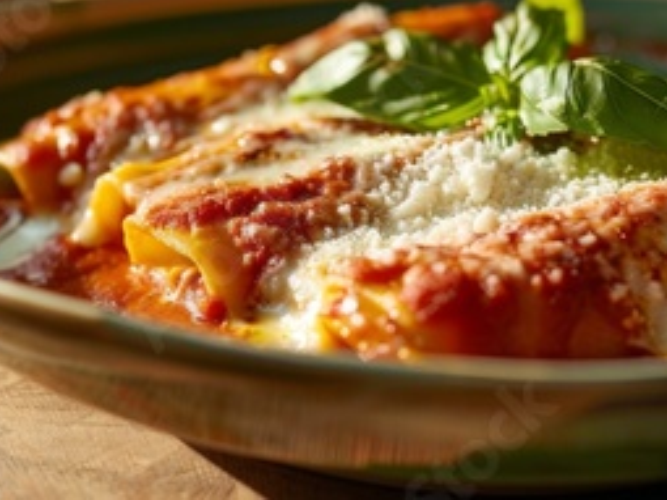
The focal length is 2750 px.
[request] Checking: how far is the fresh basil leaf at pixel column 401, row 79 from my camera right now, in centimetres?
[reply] 59.5
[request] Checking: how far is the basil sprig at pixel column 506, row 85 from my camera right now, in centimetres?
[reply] 59.4
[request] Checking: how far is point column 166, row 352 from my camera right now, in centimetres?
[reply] 48.3
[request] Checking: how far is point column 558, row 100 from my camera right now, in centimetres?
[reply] 57.1
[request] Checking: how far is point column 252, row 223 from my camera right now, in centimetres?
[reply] 56.2
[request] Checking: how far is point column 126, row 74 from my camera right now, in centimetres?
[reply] 69.5
